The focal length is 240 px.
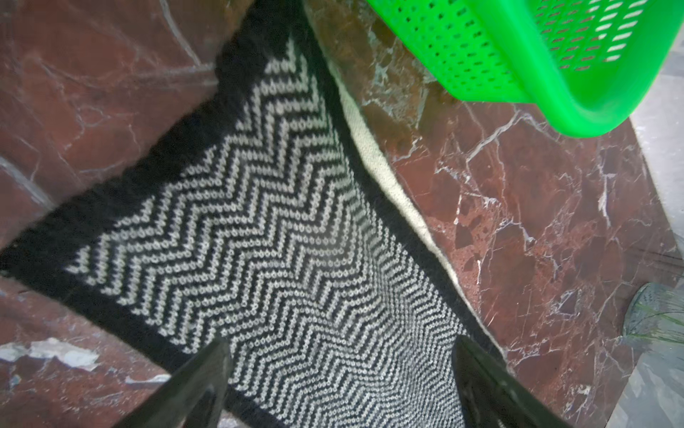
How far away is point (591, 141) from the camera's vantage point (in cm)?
30.4

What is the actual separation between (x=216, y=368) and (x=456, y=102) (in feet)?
0.796

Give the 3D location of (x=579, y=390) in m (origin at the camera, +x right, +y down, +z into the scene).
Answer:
(0.427, 0.296, 0.426)

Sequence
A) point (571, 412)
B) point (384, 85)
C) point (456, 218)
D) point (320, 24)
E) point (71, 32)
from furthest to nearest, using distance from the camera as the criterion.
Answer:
point (571, 412) → point (456, 218) → point (384, 85) → point (320, 24) → point (71, 32)

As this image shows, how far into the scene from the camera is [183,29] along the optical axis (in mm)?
133

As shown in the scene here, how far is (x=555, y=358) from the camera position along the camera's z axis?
1.218 ft

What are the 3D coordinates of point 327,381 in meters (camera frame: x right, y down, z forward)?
(-0.011, 0.136, 0.206)

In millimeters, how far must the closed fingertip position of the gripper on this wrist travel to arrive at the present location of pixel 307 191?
97

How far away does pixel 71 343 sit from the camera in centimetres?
13.9

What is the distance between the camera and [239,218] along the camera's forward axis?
15.6cm

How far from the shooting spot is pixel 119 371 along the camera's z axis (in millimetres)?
150

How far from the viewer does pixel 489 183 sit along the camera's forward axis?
0.247 metres

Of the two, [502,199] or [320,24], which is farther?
[502,199]

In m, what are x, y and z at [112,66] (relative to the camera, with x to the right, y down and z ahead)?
(-0.119, -0.071, 0.125)

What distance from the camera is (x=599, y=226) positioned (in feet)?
1.146

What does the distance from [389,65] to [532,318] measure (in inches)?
14.00

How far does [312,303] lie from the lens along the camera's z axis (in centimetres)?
18.2

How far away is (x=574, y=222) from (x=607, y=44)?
24.4cm

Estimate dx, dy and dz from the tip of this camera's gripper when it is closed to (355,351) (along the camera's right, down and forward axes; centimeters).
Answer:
(1.2, 6.0, 11.0)

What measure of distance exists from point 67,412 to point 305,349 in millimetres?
145

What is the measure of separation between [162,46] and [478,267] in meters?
0.317

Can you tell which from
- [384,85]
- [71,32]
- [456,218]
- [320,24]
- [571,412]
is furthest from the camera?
[571,412]

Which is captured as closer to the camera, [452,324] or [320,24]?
[320,24]

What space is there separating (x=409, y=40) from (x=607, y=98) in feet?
0.410

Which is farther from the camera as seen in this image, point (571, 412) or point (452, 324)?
point (571, 412)

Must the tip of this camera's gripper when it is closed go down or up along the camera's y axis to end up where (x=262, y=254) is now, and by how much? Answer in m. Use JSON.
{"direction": "up", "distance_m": 0.024}

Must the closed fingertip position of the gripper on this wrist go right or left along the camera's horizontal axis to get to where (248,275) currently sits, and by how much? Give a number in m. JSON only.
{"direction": "left", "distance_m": 0.064}
